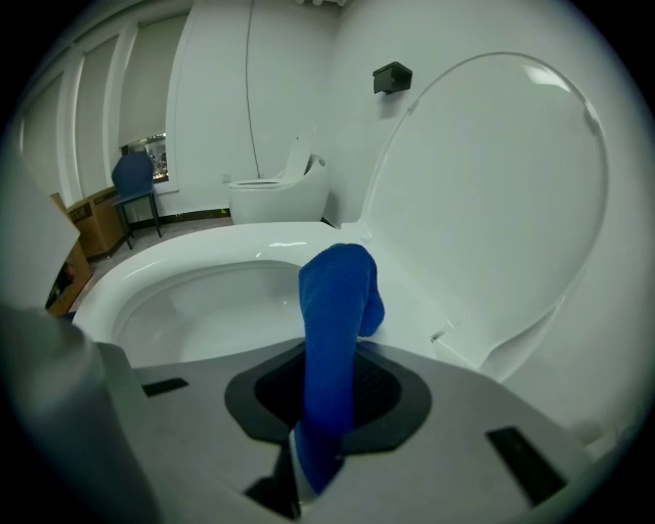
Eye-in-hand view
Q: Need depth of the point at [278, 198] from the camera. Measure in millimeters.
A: 811 millimetres
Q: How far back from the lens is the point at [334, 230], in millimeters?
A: 289 millimetres
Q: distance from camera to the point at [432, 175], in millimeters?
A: 196 millimetres
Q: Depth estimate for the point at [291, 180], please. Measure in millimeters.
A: 862 millimetres
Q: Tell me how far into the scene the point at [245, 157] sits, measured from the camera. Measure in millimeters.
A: 1208 millimetres
